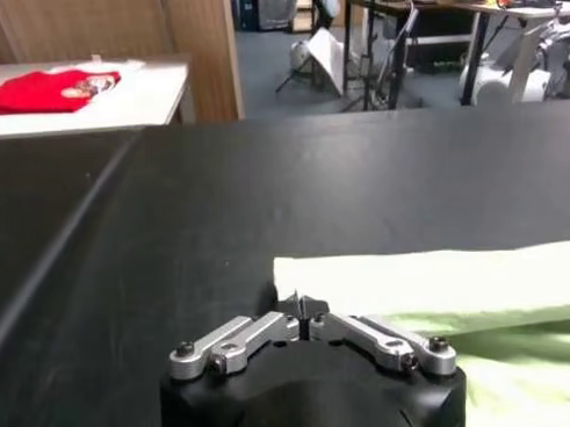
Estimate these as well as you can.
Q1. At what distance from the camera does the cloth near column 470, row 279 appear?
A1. 11.3 inches

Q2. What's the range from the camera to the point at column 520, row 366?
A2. 9.6 inches

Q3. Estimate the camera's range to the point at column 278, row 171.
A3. 19.3 inches

